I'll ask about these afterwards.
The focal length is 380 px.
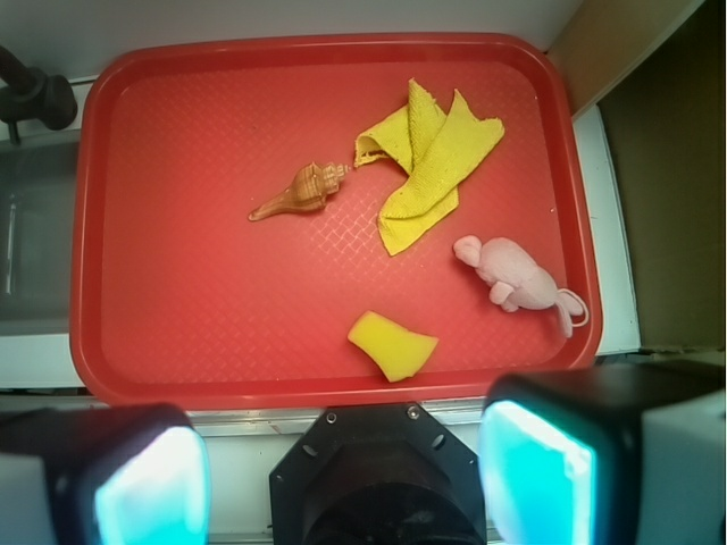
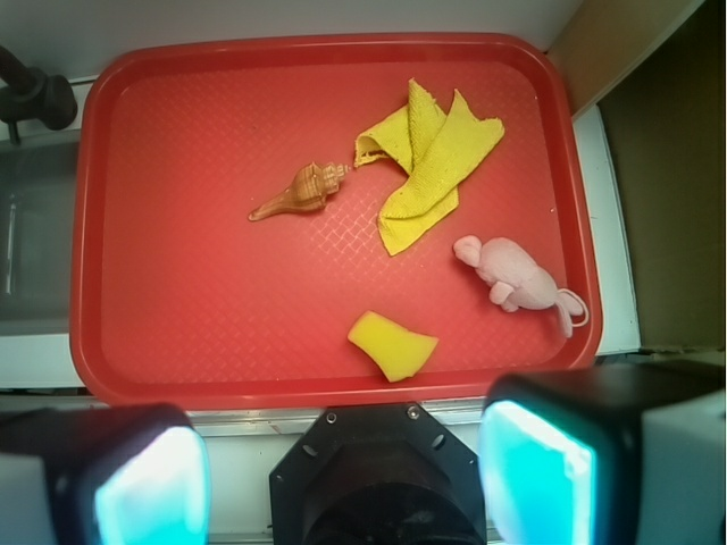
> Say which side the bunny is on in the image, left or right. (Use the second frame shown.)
right
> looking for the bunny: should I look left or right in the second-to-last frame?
right
